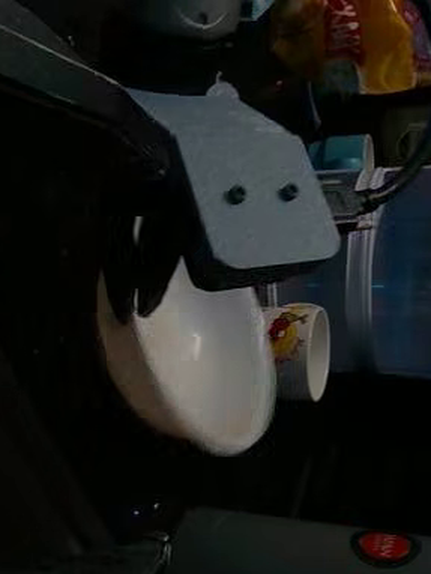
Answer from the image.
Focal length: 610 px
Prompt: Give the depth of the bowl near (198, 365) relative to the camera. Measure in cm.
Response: It's roughly 38.4 centimetres from the lens.

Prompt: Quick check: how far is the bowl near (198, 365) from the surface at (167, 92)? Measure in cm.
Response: Straight line: 20.6 centimetres.

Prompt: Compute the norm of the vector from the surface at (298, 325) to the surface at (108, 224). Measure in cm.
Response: Best guess: 28.8 centimetres.

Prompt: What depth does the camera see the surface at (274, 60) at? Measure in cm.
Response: About 65.7 centimetres from the camera.

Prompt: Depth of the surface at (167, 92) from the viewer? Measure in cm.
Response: Estimated at 21.6 centimetres.

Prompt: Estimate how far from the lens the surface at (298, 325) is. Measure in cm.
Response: About 52.2 centimetres from the camera.

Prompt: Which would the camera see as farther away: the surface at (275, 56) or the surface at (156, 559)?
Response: The surface at (275, 56) is the farther one.

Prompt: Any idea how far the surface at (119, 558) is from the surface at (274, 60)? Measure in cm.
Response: I'd say 63.6 centimetres.

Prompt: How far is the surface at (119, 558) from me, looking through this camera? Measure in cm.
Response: Approximately 9.5 centimetres.

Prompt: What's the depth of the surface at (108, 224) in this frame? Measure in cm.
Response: 26.7 centimetres.

